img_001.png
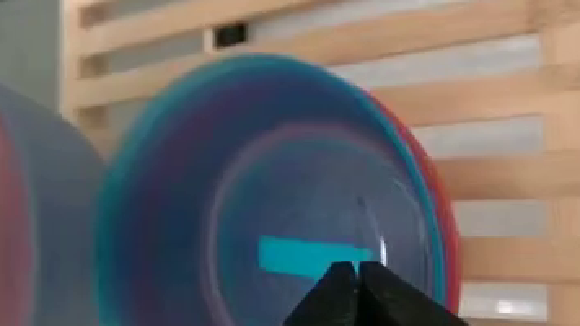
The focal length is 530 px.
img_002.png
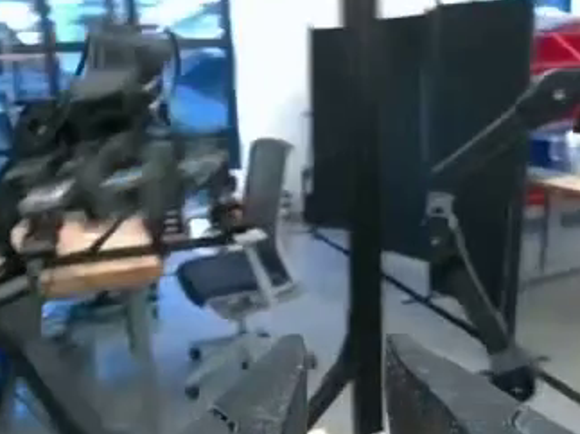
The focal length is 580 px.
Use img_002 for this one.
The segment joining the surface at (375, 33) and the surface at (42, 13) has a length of 167 in.
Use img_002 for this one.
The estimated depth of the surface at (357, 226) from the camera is 30 in.
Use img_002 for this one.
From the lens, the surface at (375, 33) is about 27 in away.
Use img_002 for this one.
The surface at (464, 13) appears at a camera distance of 116 in.
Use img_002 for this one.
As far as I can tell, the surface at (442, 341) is 126 in from the camera.
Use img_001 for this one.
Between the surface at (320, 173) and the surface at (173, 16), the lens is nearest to the surface at (320, 173).
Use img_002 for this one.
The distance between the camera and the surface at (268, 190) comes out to 109 in.
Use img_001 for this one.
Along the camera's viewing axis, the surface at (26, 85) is 79 in out.
